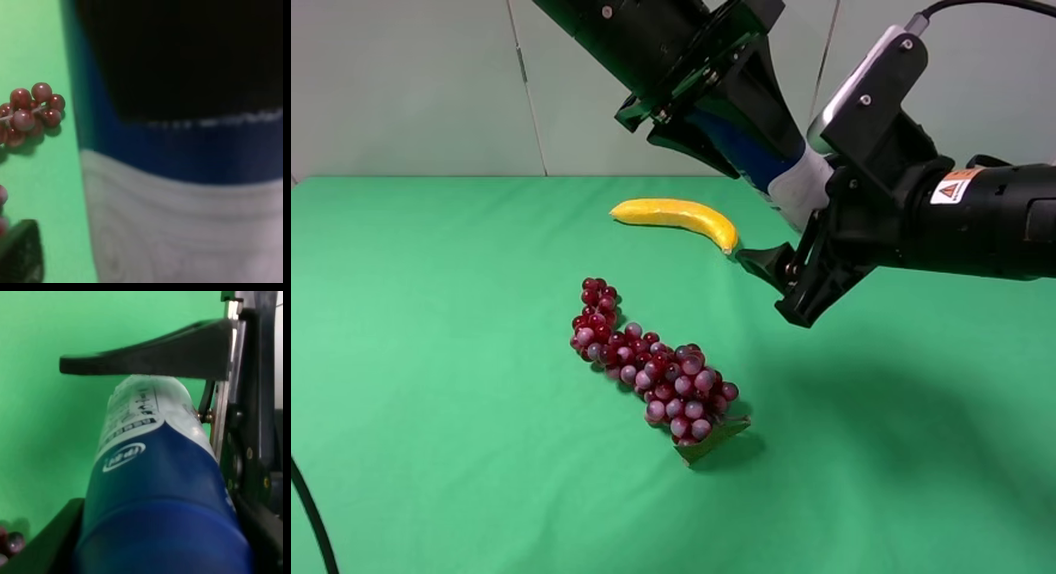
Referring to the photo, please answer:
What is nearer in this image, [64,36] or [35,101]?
[35,101]

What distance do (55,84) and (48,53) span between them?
1.84 inches

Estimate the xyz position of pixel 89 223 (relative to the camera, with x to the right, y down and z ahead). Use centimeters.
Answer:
(-4.4, 7.0, 30.5)

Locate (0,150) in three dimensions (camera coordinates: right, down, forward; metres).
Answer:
(-0.125, 0.008, 0.322)

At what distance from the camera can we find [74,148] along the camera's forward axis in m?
0.35

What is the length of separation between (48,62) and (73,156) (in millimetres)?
123

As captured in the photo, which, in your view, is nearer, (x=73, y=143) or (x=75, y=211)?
(x=75, y=211)

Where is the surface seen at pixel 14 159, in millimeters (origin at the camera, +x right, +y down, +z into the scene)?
(-113, 16, 321)

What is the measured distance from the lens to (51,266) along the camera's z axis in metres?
0.28

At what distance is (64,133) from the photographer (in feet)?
1.16

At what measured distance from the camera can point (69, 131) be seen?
356 millimetres

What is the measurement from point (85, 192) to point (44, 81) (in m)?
0.14

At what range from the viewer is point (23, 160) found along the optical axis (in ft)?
1.06

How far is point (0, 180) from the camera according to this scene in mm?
307

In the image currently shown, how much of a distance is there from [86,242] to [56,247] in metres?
0.03

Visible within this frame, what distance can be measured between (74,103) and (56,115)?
0.099 feet

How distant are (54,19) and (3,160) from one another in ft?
0.69

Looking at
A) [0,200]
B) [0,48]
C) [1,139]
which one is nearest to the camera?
[0,200]

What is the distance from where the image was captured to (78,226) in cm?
30.7

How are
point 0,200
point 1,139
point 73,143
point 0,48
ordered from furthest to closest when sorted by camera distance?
1. point 0,48
2. point 73,143
3. point 1,139
4. point 0,200

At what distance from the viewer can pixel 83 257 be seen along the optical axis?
0.968 ft

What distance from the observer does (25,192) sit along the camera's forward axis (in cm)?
30.8
